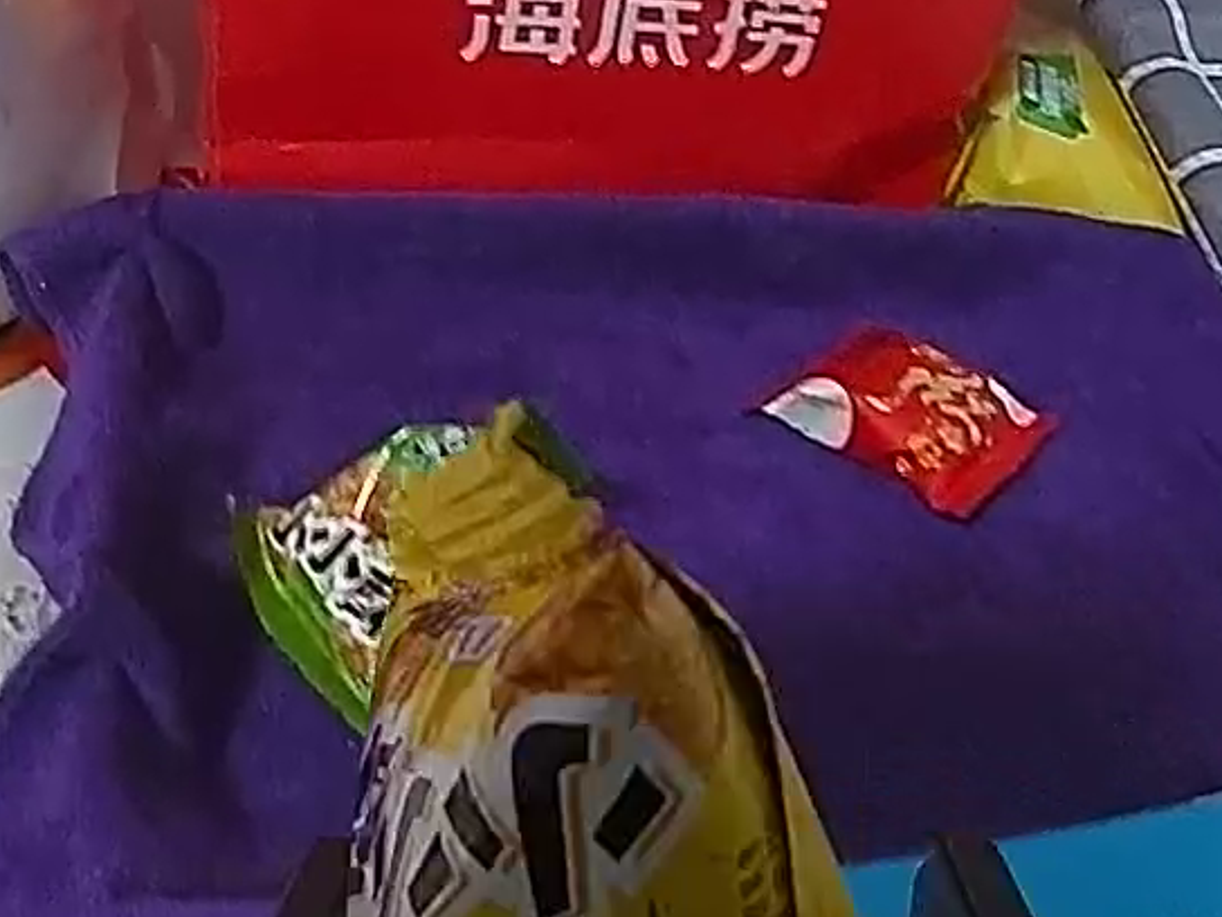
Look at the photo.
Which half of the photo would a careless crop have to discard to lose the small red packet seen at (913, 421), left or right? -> right
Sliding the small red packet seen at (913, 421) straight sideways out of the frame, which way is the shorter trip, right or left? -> right
